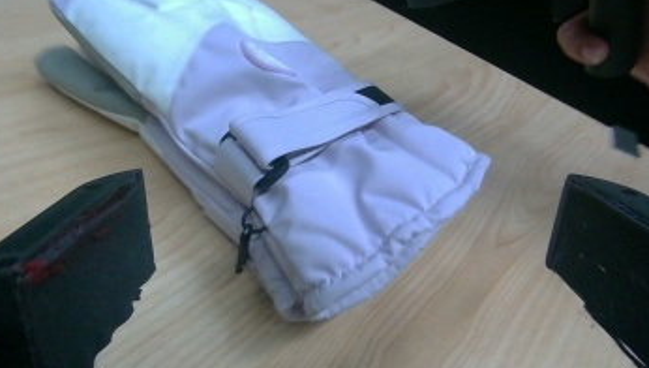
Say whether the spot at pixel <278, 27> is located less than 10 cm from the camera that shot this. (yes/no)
No

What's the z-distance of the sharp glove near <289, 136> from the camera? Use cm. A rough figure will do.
16

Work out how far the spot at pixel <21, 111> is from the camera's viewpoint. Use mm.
234

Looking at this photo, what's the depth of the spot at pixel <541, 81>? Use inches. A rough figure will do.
18

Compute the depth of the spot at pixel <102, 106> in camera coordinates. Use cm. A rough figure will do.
23

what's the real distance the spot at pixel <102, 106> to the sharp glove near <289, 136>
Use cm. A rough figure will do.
14

